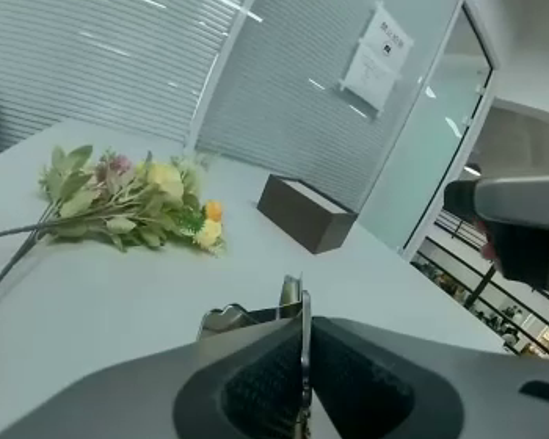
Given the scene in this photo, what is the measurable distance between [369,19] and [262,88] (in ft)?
2.099

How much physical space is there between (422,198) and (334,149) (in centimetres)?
121.0

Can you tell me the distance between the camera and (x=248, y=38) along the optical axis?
2.459 feet

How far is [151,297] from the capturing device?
0.246 m

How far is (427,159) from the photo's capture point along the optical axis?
5.267 ft

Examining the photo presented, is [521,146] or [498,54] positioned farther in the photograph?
[521,146]

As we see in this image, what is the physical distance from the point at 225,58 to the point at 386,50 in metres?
0.821

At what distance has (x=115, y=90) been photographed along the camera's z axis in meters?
0.672

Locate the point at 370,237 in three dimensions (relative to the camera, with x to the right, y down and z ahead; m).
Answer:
(0.318, 0.063, 0.744)

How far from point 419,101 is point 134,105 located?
1484 millimetres

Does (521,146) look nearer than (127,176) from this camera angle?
No

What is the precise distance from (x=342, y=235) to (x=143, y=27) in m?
0.897

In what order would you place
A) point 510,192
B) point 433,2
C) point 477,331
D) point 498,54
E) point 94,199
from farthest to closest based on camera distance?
point 498,54 > point 433,2 > point 477,331 > point 94,199 > point 510,192

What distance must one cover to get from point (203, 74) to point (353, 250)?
2.551 feet

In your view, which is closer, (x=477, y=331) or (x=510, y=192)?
(x=510, y=192)

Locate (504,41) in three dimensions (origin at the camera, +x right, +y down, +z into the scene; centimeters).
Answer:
(207.3, -164.9, 122.6)

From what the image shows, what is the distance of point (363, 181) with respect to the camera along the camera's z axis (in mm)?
1355

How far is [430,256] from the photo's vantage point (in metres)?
2.302

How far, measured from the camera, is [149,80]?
2.304 ft

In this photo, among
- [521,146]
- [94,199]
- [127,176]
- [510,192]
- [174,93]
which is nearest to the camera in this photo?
[510,192]

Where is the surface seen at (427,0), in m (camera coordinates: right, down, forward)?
(0.832, -1.253, 0.858)

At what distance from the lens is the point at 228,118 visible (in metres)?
0.887

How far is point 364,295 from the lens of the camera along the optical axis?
40.1 cm
